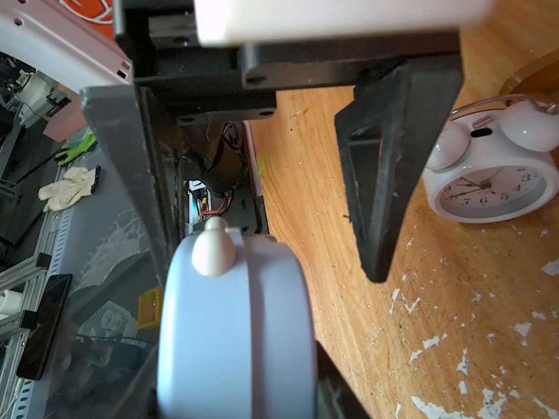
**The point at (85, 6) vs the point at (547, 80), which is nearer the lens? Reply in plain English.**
Checking the point at (85, 6) against the point at (547, 80), the one with less depth is the point at (547, 80).

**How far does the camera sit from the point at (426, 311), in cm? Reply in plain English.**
From the viewpoint of this photo, the point at (426, 311) is 29.3 centimetres away.

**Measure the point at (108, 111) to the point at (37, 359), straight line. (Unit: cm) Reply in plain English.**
A string stretched from the point at (108, 111) to the point at (37, 359) would measure 59.5 centimetres.

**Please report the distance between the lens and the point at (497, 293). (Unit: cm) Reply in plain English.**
The point at (497, 293) lies at roughly 27.9 centimetres from the camera.

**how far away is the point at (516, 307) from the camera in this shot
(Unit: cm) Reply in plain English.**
The depth at the point at (516, 307) is 27.1 centimetres.

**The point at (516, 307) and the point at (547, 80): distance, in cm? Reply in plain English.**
Taking depth into account, the point at (516, 307) and the point at (547, 80) are 19.2 centimetres apart.

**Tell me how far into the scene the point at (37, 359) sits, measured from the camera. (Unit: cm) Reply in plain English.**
The image puts the point at (37, 359) at a depth of 48.2 centimetres.

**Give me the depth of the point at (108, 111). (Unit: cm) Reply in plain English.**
From where the picture was taken, the point at (108, 111) is about 9.2 centimetres away.

